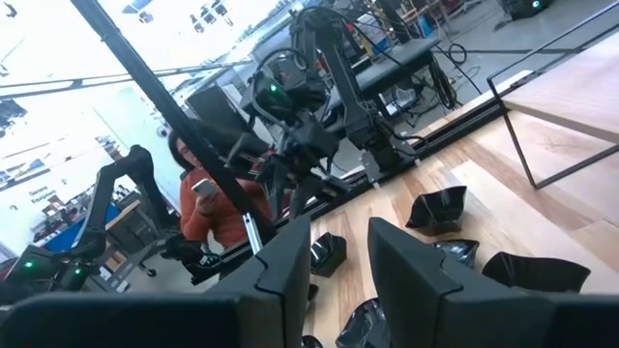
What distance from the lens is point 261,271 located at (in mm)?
67

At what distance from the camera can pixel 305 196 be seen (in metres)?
0.487

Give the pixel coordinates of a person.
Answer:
(218, 209)

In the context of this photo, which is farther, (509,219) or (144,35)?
(144,35)

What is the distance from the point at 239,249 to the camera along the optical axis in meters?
0.903

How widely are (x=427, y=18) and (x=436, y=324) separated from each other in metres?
5.814

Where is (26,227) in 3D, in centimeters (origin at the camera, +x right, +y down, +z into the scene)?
(-299.1, 52.9, 328.1)

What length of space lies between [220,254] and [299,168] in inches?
23.34

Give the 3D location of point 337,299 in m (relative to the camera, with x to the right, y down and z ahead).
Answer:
(0.044, 0.194, 0.499)

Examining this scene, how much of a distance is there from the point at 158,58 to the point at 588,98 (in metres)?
5.106

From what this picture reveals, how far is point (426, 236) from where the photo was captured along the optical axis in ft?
1.629

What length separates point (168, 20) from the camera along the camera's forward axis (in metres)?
4.334

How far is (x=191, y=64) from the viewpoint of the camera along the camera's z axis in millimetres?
4591

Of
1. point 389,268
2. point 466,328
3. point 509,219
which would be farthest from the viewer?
point 509,219

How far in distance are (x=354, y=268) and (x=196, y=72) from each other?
4.779 m

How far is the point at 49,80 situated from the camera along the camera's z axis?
3.648 metres

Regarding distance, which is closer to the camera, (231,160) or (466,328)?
(466,328)

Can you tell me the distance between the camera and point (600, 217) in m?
0.353
